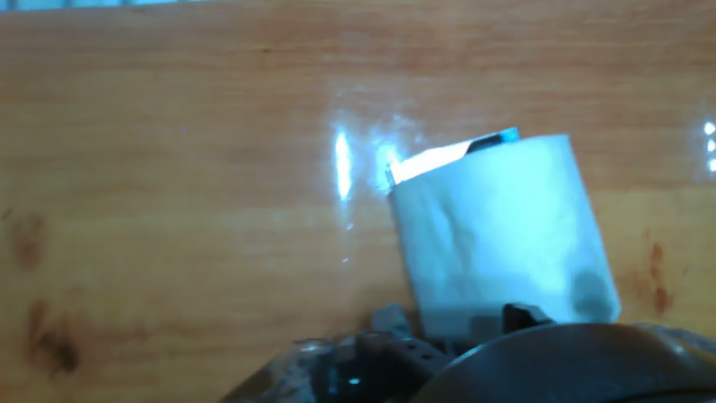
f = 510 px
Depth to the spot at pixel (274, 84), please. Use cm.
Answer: Approximately 38.5cm
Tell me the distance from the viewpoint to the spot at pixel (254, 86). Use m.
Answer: Approximately 0.385m
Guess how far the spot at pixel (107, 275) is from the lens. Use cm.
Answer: Approximately 37.9cm
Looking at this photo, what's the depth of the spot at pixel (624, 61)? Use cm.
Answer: Approximately 38.3cm
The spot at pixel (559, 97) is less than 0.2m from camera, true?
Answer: Nope
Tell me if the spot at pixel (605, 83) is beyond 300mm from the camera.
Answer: Yep
